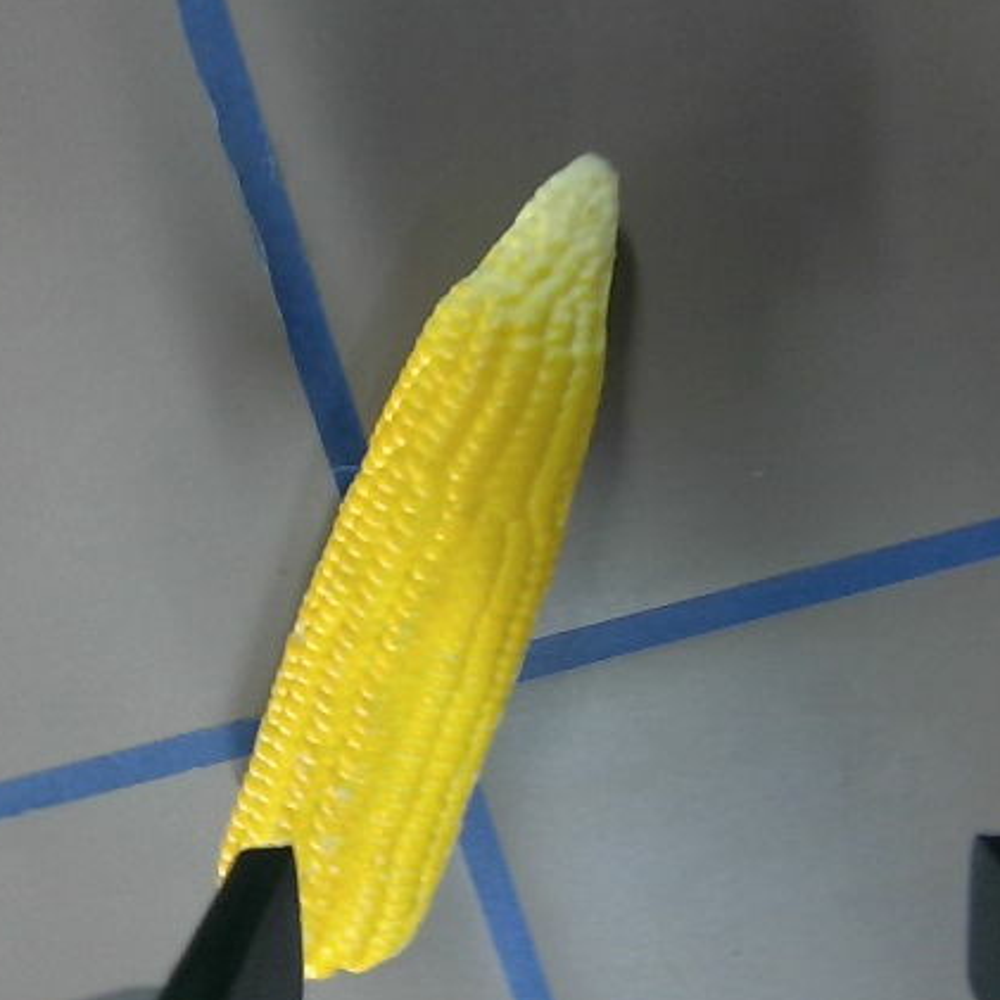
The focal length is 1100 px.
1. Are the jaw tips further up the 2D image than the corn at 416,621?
No.
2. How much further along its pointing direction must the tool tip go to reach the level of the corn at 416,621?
That'd be 6.3 centimeters.
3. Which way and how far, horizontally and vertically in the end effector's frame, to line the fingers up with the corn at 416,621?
It's 3.8 centimeters to the left and 2.0 centimeters up.
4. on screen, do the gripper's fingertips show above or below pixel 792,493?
In the picture, the gripper's fingertips are below pixel 792,493.
